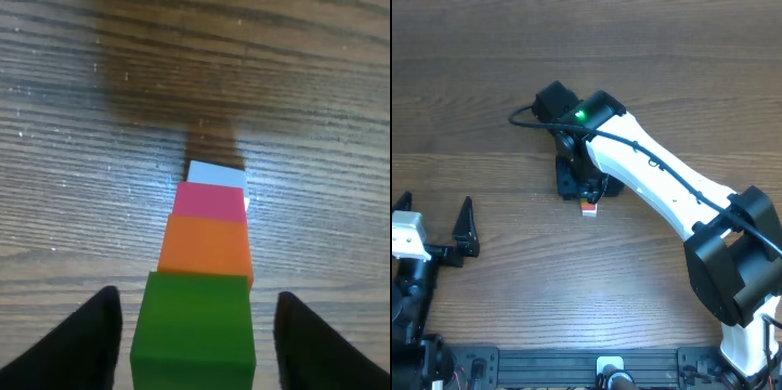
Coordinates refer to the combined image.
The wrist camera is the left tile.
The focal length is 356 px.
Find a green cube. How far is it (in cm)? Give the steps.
Position in the image: (195, 329)
Opposite edges: (137, 331), (251, 331)
Size in pixels = 251 - 137 = 114 px
Actual size: about 2.5 cm
Depth = focal length * actual size / size in pixels = 356 * 2.5 / 114 = 7.8 cm
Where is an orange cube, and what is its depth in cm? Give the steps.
Position in the image: (207, 248)
Opposite edges: (163, 240), (250, 256)
Size in pixels = sqrt((250 - 163)^2 + (256 - 240)^2) = 88 px
Actual size: about 2.5 cm
Depth = focal length * actual size / size in pixels = 356 * 2.5 / 88 = 10.1 cm
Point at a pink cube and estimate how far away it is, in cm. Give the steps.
Position in the image: (210, 203)
Opposite edges: (176, 197), (244, 205)
Size in pixels = sqrt((244 - 176)^2 + (205 - 197)^2) = 68 px
Actual size: about 2.4 cm
Depth = focal length * actual size / size in pixels = 356 * 2.4 / 68 = 12.6 cm
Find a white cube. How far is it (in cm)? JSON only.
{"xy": [218, 175], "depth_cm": 16.1}
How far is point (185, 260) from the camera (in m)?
0.096
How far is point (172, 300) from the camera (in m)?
0.084
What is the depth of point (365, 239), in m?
0.179
